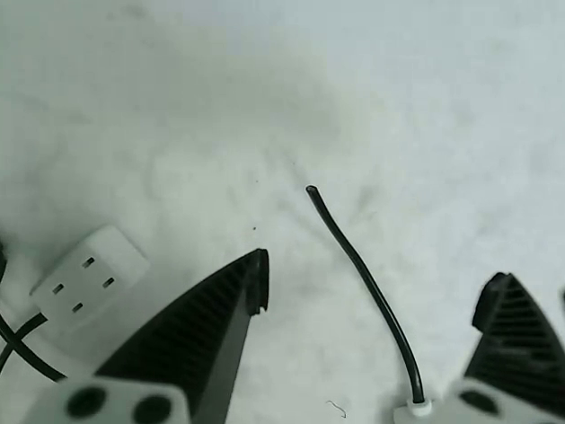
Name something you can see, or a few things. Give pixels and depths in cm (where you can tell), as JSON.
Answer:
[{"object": "white socket", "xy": [87, 277], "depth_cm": 21.2}, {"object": "black cable", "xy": [360, 268]}]

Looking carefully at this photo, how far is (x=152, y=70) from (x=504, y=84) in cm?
15.3

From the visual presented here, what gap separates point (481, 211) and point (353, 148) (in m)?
0.066

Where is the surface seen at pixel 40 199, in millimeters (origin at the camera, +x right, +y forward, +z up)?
(-124, 209, 6)

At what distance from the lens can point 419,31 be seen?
169 millimetres

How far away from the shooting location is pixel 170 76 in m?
0.183

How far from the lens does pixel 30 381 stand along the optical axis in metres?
0.241

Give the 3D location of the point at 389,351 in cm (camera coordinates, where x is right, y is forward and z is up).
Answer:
(5.6, 21.6, -7.3)

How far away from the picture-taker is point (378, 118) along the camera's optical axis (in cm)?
18.1

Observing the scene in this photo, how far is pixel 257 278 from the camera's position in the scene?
124mm

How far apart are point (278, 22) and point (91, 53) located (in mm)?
85

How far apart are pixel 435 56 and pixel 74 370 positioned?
0.822 ft

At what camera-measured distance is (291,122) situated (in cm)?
18.4

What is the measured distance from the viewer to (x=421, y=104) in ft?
0.583

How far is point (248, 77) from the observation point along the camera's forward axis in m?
0.180
